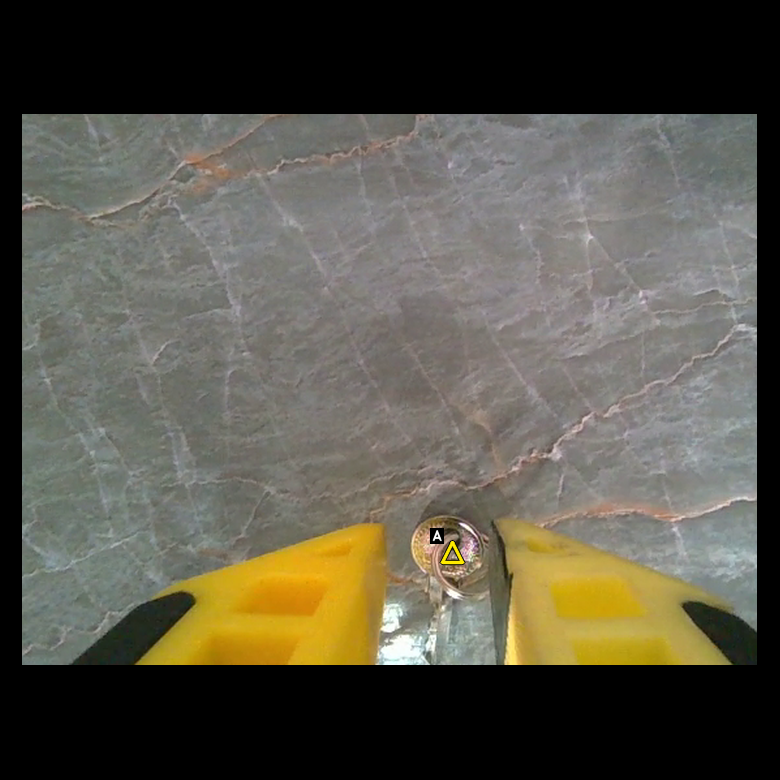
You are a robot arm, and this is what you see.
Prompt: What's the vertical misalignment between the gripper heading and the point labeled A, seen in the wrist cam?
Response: 14 mm down in the tool frame.

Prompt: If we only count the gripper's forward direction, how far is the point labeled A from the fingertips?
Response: 12 mm forward.

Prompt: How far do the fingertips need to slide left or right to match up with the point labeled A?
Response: 5 mm right to line up with the point labeled A.

